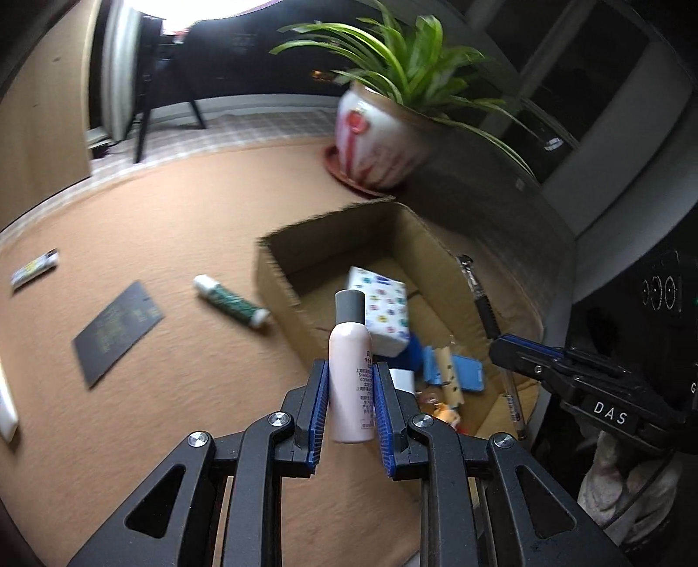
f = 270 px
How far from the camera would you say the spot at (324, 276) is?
Somewhere near 10.4 inches.
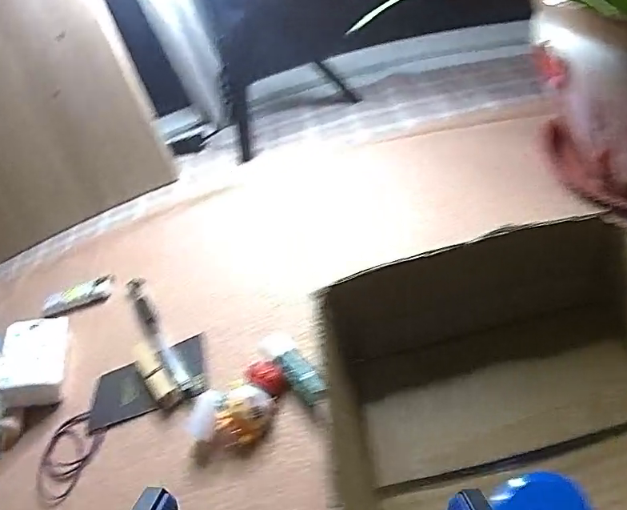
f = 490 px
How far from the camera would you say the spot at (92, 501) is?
Somewhere near 10.4 inches.
